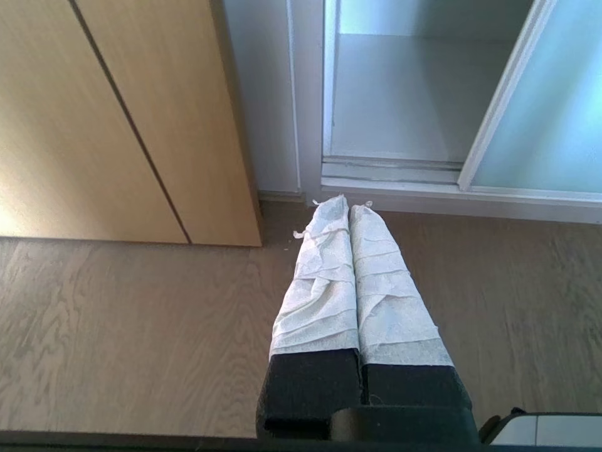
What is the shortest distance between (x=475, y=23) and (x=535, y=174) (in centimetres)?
55.1

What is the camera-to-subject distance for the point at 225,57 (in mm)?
506

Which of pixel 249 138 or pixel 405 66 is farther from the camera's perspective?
pixel 405 66

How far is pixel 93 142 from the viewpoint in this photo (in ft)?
2.024

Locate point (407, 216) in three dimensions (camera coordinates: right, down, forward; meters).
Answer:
(0.238, -0.020, 0.906)

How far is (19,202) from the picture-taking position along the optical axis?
2.503ft

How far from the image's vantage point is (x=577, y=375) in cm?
71.2

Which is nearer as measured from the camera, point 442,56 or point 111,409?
point 111,409

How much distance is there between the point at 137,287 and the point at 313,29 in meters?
0.582

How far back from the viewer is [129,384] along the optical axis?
28.09 inches

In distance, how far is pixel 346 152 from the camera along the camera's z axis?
91.7cm

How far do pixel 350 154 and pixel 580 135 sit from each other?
0.438m

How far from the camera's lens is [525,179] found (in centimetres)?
82.5

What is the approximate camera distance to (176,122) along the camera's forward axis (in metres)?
0.578

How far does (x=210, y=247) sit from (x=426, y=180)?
0.485 m

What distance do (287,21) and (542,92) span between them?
431 mm

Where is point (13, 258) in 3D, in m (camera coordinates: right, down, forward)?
(-0.608, 0.070, 0.860)

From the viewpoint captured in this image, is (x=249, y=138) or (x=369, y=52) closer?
(x=249, y=138)

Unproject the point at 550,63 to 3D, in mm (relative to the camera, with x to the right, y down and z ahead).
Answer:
(386, -251, 623)

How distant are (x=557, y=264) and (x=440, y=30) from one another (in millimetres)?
716

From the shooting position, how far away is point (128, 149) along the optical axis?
0.626 metres
